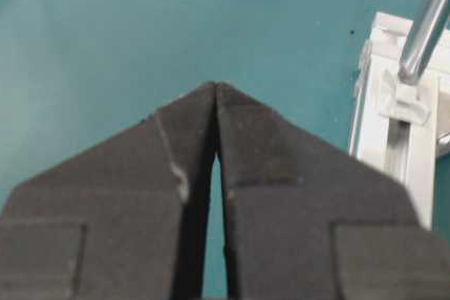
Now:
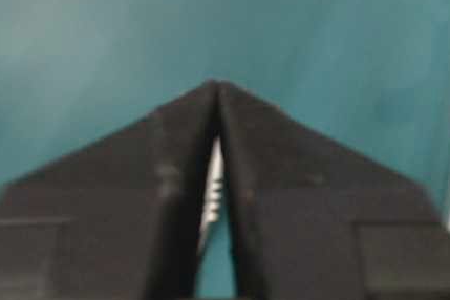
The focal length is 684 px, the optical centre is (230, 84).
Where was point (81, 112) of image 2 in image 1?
[20, 156]
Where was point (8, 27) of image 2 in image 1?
out of view
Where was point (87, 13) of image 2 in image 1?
[32, 85]
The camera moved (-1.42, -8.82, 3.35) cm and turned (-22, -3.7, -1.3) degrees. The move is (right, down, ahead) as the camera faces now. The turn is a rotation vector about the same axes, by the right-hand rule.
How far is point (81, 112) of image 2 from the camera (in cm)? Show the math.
Match in image 1: (20, 156)
Lens distortion: small
Without the rotation = (20, 156) rotated by (22, 3.7, 1.3) degrees = (63, -115)
Parallax in y = -115 - 112 = -227 px
Pixels from centre = -115 - 84 = -199 px
Depth = (focal length * move down - pixels from centre * move ahead) / parallax = (684 * (-8.82) - (-199) * 3.35) / (-227) = (-6032.88 - (-666.65)) / (-227) = -5366.23 / (-227) = 23.6 cm
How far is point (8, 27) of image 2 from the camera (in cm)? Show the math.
Match in image 1: out of view, so can't triangulate
Depth by eye: about 24.4 cm
